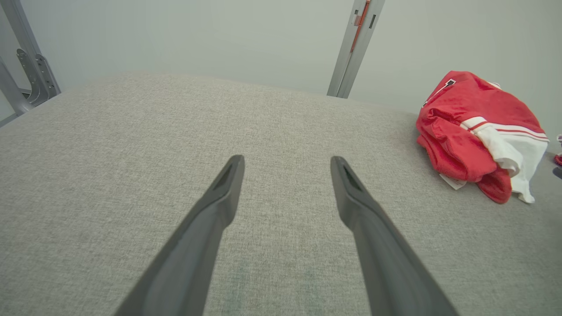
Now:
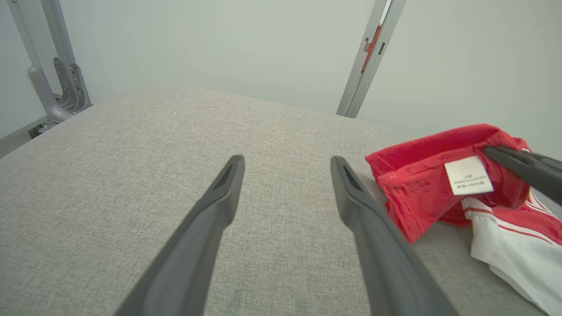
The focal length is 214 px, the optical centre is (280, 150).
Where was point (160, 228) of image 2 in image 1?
[116, 240]
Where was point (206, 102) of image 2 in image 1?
[178, 88]
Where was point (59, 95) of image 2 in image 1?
[28, 90]
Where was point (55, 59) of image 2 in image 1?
[18, 50]
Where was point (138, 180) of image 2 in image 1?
[92, 183]
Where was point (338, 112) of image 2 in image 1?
[329, 92]
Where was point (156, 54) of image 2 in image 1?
[127, 38]
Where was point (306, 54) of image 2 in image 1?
[292, 31]
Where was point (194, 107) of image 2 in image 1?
[165, 94]
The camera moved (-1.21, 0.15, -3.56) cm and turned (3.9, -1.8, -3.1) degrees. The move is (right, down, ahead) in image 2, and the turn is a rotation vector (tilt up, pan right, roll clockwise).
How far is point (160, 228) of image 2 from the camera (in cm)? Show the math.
In image 1: (116, 240)
Lens distortion: too large to triangulate
Depth ≈ 18.5 cm
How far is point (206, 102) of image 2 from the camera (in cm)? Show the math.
In image 1: (178, 88)
Lens distortion: small
With the camera's turn undone = (178, 88) rotated by (-3.9, 1.8, 3.1) degrees = (191, 99)
Shift in x = 191 − 206 = -15 px
Pixels from centre = 191 − 280 = -89 px
Depth = (focal length × move right − pixels from centre × move ahead) / shift = (214 × (-1.21) − (-89) × (-3.56)) / (-15) = (-258.94 − 316.84) / (-15) = -575.78 / (-15) = 38.4 cm
